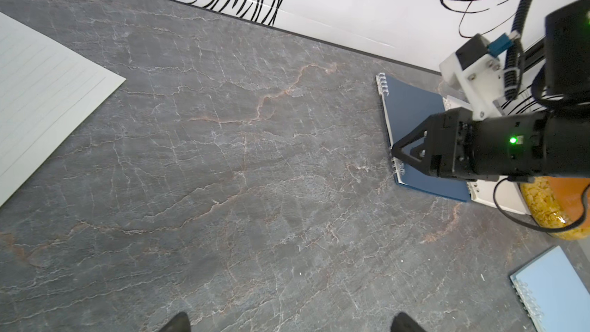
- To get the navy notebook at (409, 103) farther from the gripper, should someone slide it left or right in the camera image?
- right
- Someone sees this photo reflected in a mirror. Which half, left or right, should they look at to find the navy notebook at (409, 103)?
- left
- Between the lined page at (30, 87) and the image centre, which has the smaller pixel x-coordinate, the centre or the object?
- the object
